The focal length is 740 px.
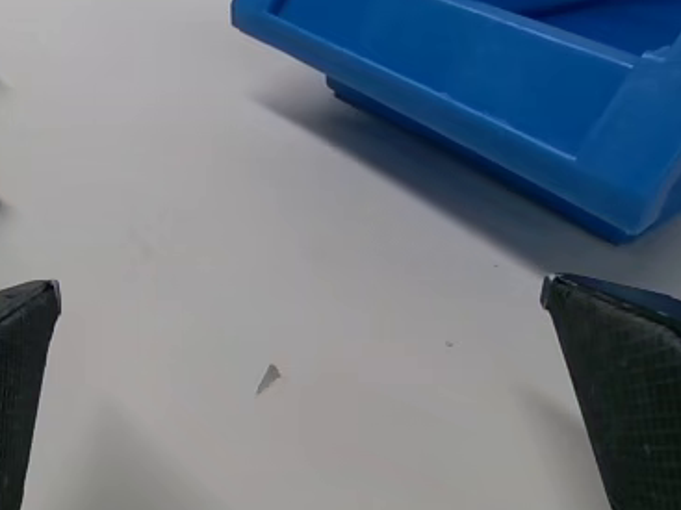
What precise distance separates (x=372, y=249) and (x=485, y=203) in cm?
3.3

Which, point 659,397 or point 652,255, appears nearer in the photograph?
point 659,397

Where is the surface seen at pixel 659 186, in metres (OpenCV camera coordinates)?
(0.054, -0.012, 0.133)

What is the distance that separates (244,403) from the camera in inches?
5.10

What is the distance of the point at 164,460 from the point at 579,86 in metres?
0.102

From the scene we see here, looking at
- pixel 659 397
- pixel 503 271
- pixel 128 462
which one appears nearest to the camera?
pixel 659 397

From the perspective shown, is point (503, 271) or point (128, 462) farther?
point (503, 271)

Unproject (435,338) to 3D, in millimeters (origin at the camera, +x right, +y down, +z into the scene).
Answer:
(18, 16, 145)

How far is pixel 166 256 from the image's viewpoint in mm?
162

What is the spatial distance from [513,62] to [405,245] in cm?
4.5

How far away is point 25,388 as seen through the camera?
0.277 ft

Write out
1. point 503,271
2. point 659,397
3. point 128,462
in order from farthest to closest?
point 503,271
point 128,462
point 659,397

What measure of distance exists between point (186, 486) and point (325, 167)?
0.100 m

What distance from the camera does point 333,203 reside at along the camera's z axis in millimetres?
181

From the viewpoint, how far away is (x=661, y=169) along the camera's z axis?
132mm

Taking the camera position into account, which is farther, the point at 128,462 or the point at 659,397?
the point at 128,462

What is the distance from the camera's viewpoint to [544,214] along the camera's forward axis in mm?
178

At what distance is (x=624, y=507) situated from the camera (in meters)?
0.087

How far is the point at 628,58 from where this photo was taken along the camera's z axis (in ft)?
0.461

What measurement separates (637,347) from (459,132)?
0.271 ft

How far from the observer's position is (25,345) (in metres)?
0.084

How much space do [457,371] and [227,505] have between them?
0.050 m

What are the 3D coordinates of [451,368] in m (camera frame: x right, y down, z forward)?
(0.020, 0.021, 0.139)
